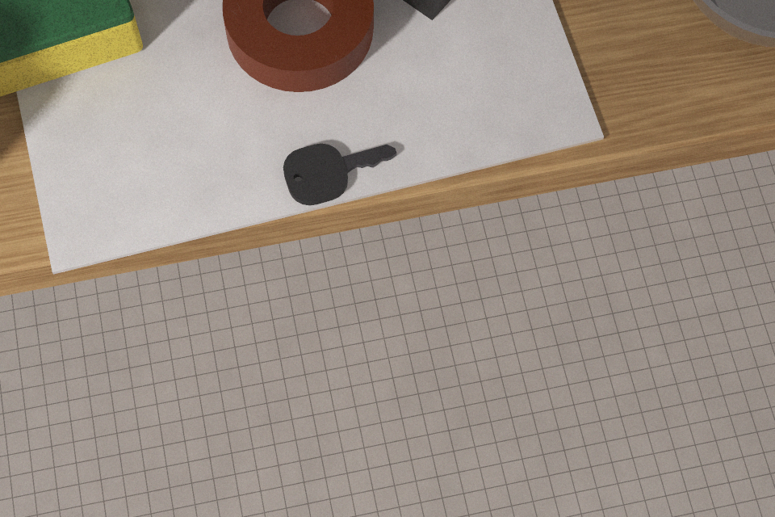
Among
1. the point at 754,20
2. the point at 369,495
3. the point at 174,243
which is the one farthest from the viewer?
the point at 369,495

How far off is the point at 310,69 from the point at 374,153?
47 mm

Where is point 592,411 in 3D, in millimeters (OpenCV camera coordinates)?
(205, 153, 1347)

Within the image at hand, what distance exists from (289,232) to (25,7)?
152mm

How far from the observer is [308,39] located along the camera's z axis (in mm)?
601

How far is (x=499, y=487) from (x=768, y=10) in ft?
2.522

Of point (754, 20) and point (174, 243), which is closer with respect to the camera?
point (174, 243)

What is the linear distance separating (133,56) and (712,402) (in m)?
0.891

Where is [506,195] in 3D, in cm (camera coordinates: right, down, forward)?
(5.5, -2.9, 62.0)

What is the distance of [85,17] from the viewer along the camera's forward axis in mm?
588

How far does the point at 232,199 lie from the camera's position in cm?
59.2

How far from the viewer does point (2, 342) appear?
1364mm

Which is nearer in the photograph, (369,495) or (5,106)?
(5,106)

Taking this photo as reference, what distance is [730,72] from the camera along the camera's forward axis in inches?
24.53

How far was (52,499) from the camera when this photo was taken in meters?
1.305

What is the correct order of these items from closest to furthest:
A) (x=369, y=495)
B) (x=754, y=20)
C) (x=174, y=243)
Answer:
(x=174, y=243) → (x=754, y=20) → (x=369, y=495)

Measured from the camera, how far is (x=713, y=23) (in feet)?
2.004

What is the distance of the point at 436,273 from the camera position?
55.14 inches

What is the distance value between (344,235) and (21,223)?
834 mm

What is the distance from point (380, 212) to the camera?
606mm

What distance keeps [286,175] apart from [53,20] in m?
0.122

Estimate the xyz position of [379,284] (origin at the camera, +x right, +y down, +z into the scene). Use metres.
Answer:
(-0.008, 0.027, 1.395)

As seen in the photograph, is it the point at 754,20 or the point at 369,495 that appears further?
the point at 369,495
